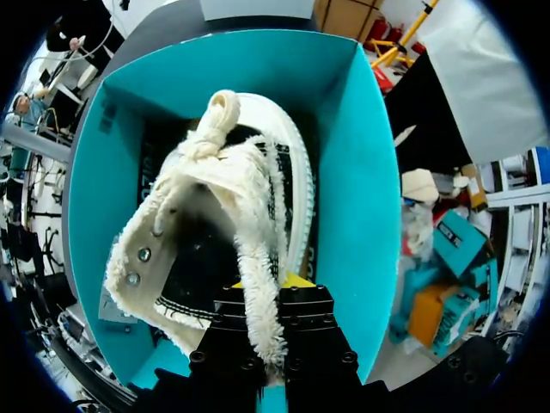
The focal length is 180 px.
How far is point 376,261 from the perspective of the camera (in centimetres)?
11.1

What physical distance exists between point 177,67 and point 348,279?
273 mm

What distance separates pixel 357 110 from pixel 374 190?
7.3 cm

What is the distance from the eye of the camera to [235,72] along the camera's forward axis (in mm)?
159

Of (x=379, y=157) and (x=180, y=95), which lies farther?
(x=180, y=95)

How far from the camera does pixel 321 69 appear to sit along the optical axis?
152 mm

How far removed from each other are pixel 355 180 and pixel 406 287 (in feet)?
4.11

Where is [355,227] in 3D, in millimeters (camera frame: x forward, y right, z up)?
(141, 68, -20)

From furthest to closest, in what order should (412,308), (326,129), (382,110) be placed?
(412,308), (326,129), (382,110)

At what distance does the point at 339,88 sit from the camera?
0.16 m

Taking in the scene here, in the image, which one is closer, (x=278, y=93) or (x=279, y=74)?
(x=279, y=74)

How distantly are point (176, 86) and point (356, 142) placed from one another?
21.0 centimetres

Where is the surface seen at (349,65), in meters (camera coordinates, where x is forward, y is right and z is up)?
(0.130, 0.074, 0.136)

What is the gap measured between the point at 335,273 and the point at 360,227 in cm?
6.1

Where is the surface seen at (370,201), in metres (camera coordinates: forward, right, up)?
(0.122, 0.072, 0.001)

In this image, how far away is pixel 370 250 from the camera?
0.12m

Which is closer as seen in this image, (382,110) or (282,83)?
(382,110)

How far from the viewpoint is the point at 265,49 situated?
12.7cm

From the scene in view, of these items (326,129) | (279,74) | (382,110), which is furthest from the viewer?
(326,129)

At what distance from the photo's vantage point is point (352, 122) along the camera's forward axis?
14.1cm

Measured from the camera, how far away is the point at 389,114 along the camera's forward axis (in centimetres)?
54.8

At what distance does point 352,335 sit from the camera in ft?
0.39

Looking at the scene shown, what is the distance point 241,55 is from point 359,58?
0.372ft
